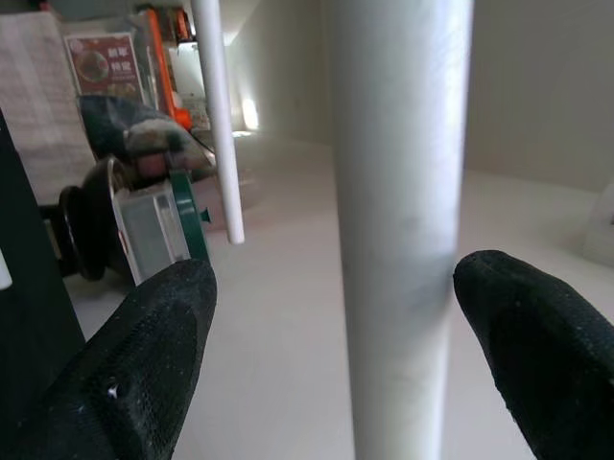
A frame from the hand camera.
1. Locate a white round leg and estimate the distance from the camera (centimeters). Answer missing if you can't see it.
x=397, y=191, 8 cm
